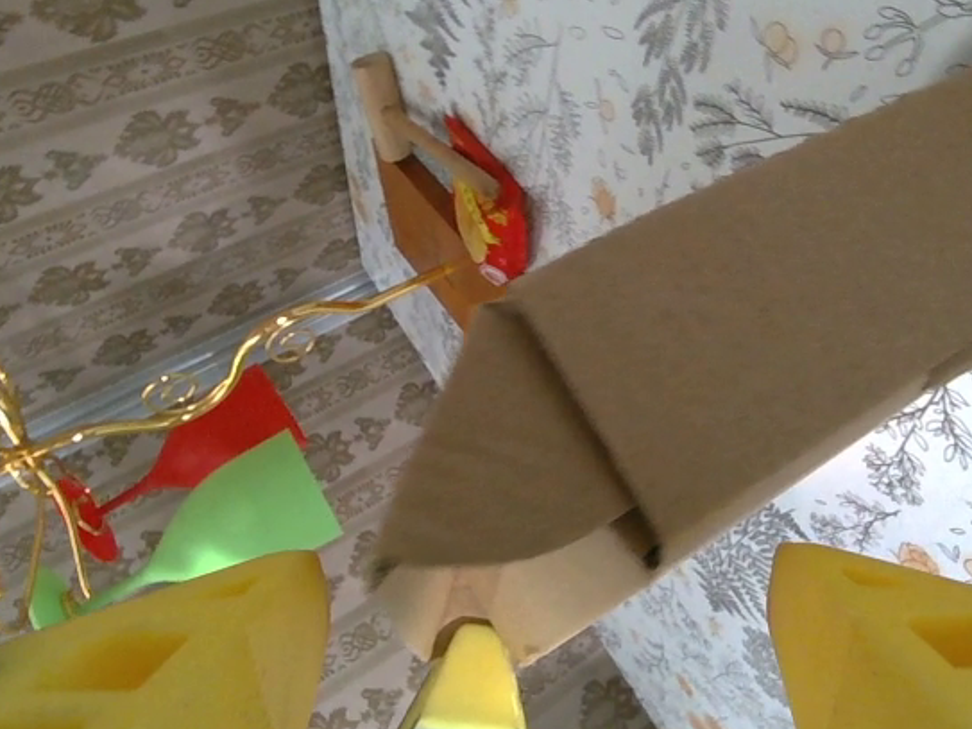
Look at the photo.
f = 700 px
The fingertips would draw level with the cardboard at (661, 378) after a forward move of 9 millimetres.
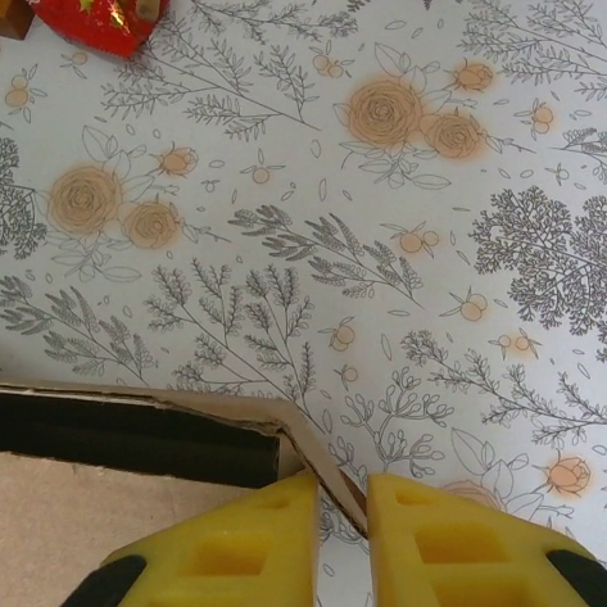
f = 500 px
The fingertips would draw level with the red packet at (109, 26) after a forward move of 243 millimetres.
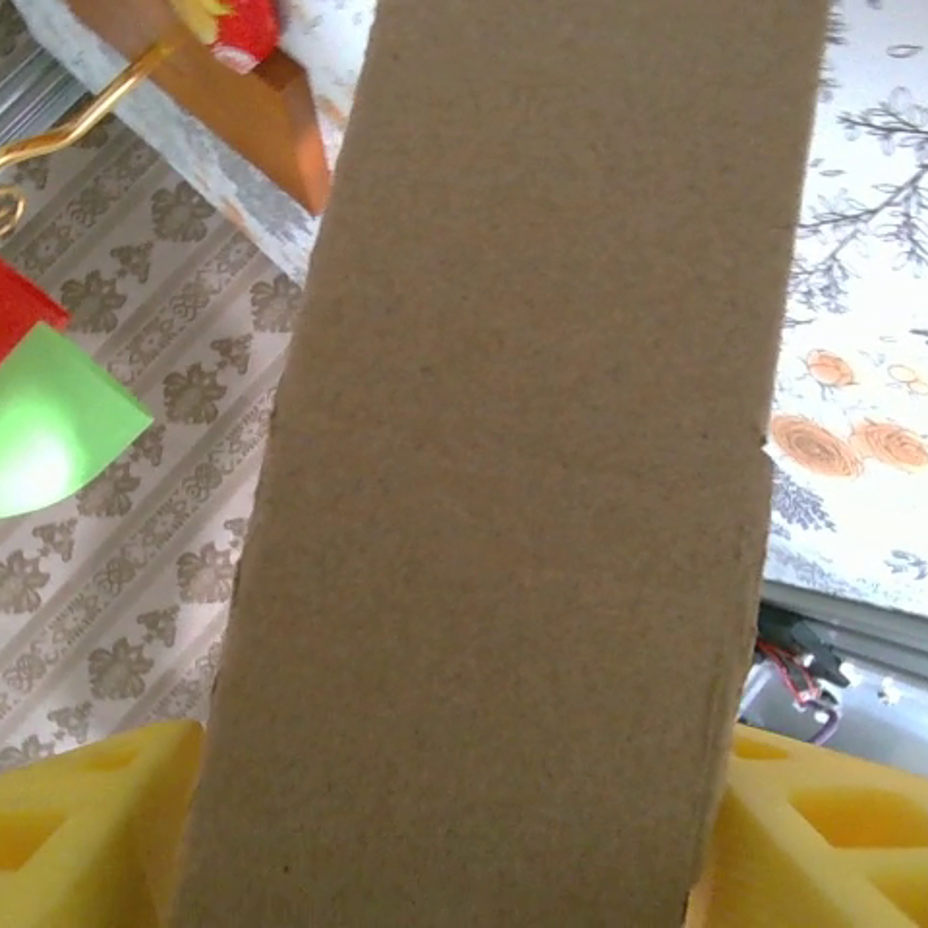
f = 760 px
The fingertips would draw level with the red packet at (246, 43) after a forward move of 294 millimetres.
